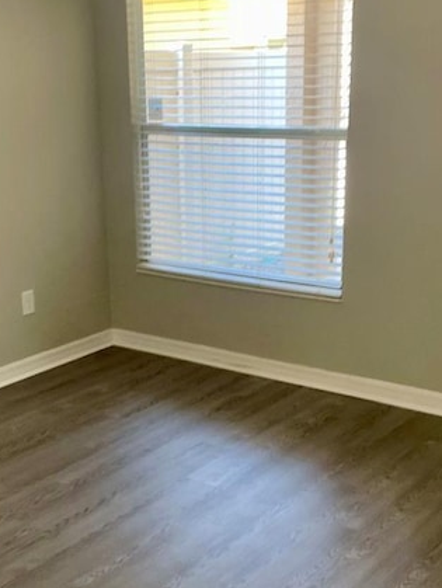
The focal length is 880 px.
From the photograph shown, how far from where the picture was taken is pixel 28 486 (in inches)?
122

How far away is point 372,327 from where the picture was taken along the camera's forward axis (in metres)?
3.82

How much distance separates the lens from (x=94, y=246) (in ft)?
14.9

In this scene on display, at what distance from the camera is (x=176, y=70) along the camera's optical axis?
166 inches

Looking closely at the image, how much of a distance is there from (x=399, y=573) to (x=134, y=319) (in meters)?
2.38

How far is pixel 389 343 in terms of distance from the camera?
3786 millimetres

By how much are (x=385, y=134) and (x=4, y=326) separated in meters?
1.91

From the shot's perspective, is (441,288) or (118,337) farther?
(118,337)

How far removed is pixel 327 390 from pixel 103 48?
199 centimetres

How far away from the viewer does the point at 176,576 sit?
254 centimetres

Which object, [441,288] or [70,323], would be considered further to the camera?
[70,323]

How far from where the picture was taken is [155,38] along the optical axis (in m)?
4.24

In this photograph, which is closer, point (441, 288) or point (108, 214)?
point (441, 288)

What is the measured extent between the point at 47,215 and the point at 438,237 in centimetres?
183

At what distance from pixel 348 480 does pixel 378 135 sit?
1407 mm

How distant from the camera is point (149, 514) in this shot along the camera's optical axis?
2892 mm

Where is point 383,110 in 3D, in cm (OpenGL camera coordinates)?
(65, 73, -360)

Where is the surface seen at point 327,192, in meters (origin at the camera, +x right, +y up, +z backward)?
(0.46, 0.44, -3.87)

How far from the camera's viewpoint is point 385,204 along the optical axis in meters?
3.68

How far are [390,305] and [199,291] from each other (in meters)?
1.01

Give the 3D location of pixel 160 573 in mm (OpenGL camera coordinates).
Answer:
(-177, -817, -2557)
